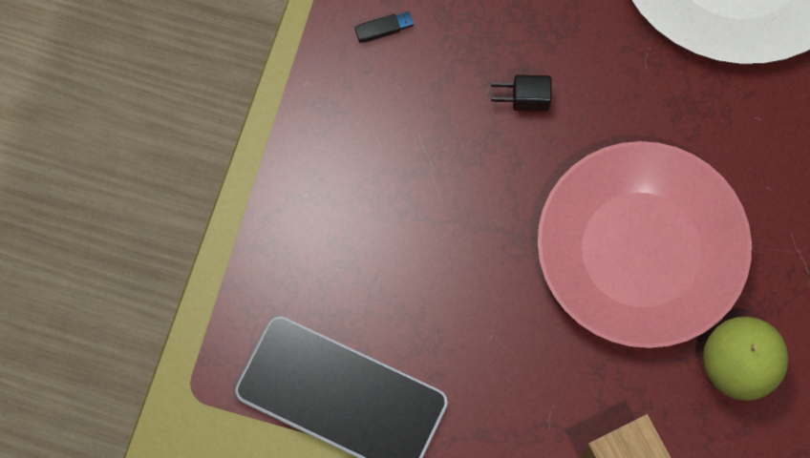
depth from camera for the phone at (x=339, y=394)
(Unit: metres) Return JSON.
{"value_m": 1.48}

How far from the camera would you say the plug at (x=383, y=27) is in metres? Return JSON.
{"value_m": 1.56}

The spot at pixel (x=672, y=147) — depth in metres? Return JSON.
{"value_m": 1.52}

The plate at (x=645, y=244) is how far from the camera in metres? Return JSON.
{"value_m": 1.52}

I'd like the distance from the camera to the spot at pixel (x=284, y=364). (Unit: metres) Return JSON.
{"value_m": 1.49}

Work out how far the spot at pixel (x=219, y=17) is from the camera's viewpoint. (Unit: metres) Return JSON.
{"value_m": 2.26}

